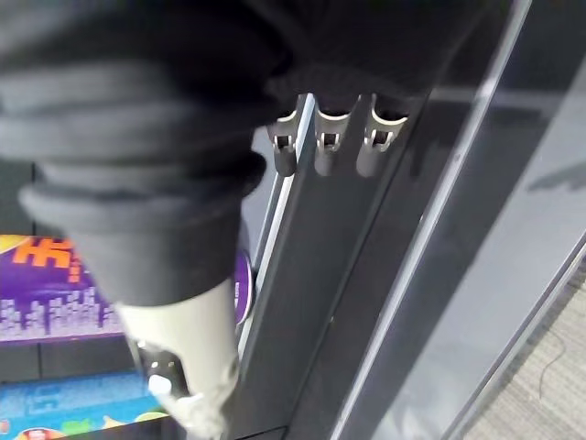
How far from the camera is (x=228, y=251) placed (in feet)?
0.23

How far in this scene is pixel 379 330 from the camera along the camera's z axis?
562mm

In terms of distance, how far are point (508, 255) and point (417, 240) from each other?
140 mm

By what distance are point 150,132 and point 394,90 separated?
6.6 cm

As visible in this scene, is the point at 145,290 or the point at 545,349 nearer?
the point at 145,290

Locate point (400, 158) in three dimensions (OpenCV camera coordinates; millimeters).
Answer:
(225, -142, 542)

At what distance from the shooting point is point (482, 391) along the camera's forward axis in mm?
408

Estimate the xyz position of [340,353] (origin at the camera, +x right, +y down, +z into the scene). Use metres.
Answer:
(0.128, 0.284, 0.644)

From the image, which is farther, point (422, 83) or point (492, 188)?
point (492, 188)

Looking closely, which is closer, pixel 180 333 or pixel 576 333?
pixel 180 333

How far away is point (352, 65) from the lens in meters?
0.06

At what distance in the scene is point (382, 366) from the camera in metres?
0.56

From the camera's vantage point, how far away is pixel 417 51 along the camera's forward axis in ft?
0.22

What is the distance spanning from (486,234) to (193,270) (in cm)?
47.4

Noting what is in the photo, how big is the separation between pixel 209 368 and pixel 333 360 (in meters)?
0.65

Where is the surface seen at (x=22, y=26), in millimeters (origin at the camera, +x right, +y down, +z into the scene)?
(-36, -28, 37)

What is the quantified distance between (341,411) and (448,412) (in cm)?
25.4

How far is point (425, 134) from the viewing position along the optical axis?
0.51 meters

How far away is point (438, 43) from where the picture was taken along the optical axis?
0.07 meters

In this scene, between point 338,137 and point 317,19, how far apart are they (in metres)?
0.11

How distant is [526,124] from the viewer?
0.37 m

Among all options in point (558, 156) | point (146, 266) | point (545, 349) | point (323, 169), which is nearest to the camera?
point (146, 266)

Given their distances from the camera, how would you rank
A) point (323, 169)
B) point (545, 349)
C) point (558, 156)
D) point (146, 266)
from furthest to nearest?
1. point (545, 349)
2. point (558, 156)
3. point (323, 169)
4. point (146, 266)
